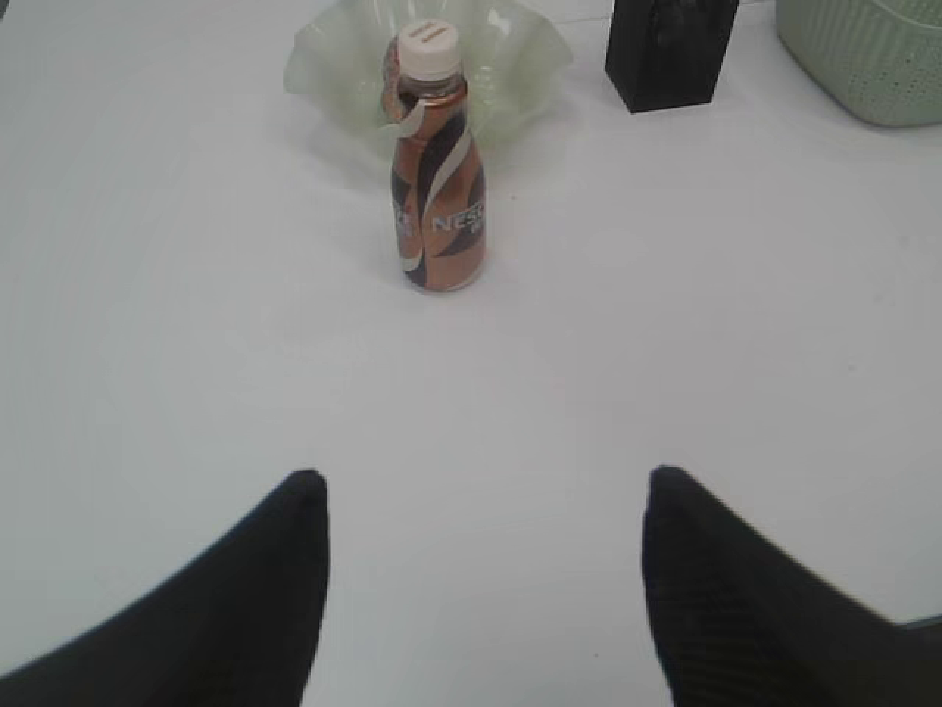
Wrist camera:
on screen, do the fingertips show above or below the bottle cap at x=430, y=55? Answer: below
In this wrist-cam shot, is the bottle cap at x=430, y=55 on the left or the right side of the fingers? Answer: left
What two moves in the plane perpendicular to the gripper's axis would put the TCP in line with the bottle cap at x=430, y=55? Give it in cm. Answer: 2 left; 7 up
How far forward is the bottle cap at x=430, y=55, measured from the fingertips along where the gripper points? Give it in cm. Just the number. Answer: 28
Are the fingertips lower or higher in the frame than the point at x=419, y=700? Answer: higher
